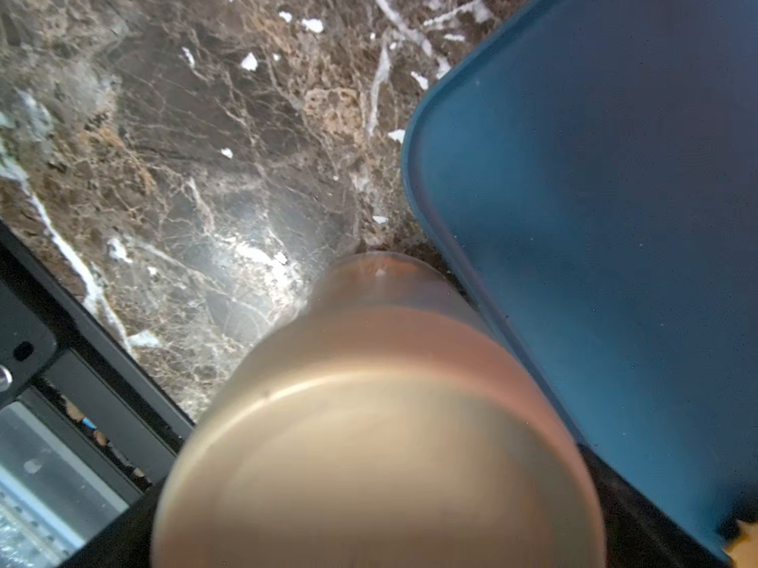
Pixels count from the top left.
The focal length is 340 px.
[request] What's the left/right, up/down, in/out move that gets the jaws onto the blue tray seen at (642, 152)?
[reply] 11 centimeters right, 6 centimeters up, 9 centimeters forward.
